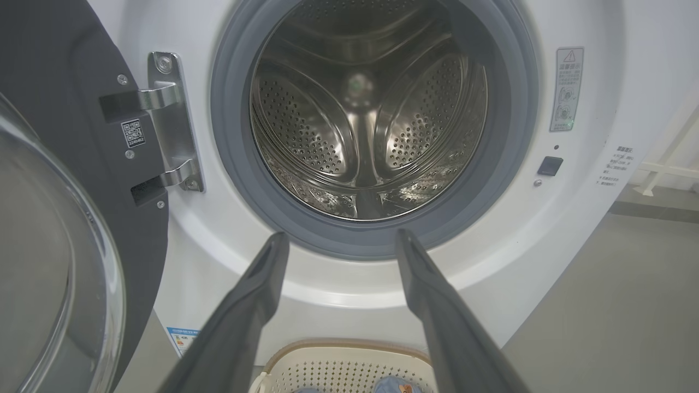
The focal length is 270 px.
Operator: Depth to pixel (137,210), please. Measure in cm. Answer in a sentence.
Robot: It's about 21.3 cm away.
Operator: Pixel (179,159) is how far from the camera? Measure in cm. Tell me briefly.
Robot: Maybe 25.5 cm.
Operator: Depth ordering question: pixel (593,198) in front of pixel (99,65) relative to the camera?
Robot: No.
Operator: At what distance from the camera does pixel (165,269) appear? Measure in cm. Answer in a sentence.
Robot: Pixel (165,269) sits about 32.9 cm away.
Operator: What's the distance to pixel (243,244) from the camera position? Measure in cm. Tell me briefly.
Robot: 32.8 cm, roughly.
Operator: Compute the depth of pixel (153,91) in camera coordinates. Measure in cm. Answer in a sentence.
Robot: It's 20.7 cm away.
